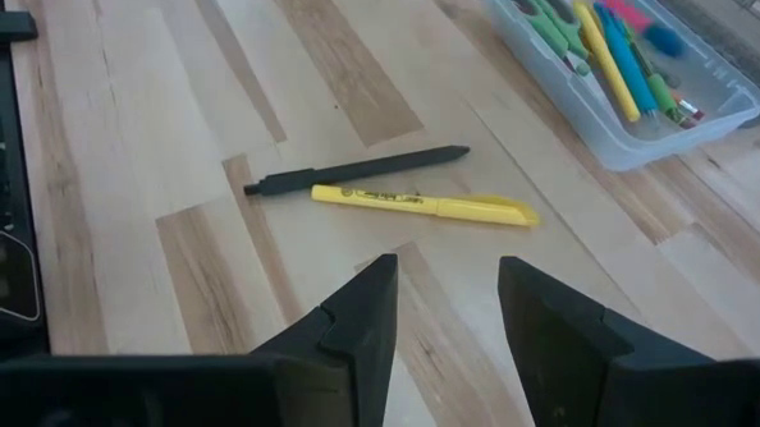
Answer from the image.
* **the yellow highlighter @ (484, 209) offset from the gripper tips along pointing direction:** 138 millimeters.
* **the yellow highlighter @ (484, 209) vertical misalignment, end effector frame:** Down by 38 millimeters.
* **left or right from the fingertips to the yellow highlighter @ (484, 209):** Right.
